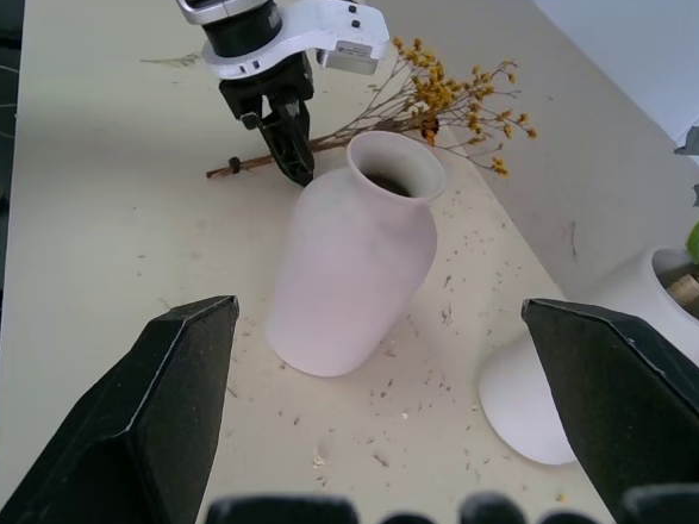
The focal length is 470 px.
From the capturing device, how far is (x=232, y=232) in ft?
1.122

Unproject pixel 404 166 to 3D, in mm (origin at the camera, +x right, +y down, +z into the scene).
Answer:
(27, -47, 231)

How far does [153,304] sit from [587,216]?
0.440 m

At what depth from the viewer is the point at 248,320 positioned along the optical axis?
11.89 inches

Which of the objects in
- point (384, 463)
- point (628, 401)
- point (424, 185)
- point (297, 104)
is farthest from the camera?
point (297, 104)

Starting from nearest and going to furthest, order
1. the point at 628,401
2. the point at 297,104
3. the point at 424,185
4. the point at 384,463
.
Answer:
the point at 628,401 → the point at 424,185 → the point at 384,463 → the point at 297,104

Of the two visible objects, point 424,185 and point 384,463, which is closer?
point 424,185

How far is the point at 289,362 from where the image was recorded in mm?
290

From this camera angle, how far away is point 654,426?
0.067 metres

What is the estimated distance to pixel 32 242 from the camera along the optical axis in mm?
287

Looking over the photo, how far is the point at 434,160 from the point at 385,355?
0.487ft

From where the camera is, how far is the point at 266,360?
29.0cm

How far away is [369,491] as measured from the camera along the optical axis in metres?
0.263

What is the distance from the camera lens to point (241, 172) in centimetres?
38.3

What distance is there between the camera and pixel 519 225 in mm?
457

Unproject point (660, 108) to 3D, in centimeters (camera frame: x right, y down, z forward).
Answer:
(44.0, -21.7, 66.1)

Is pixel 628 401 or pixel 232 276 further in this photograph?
pixel 232 276

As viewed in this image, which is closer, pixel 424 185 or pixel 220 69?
pixel 424 185

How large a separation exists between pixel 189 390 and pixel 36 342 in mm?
231

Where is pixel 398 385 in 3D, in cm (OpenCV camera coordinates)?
(3.2, 8.1, 31.0)

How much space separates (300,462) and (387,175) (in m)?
0.163

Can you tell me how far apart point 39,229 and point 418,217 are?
0.791 ft

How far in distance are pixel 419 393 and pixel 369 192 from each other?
16.4 cm
